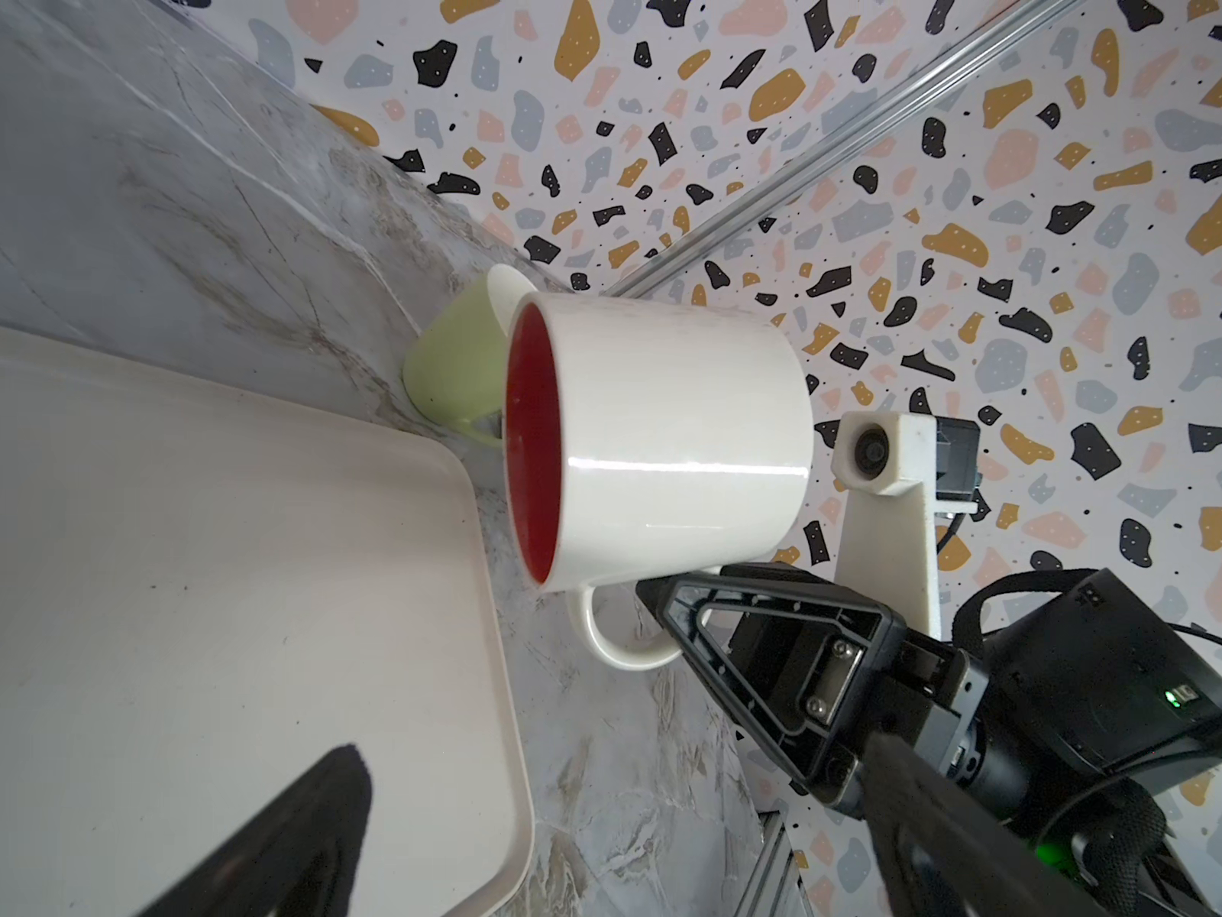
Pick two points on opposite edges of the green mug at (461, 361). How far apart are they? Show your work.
Real size: about 10.9 cm
Edges: (445, 425), (484, 274)
Size in the image = sqrt((484 - 445)^2 + (425 - 274)^2) = 156 px
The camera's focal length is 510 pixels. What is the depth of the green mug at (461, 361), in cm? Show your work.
Distance = focal length * real size / size in the image = 510 * 10.9 / 156 = 35.6 cm
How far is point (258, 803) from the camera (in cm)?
21.6
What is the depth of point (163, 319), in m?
0.256
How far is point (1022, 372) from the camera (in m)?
0.602
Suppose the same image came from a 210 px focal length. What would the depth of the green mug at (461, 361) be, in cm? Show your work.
Distance = focal length * real size / size in the image = 210 * 10.9 / 156 = 14.7 cm
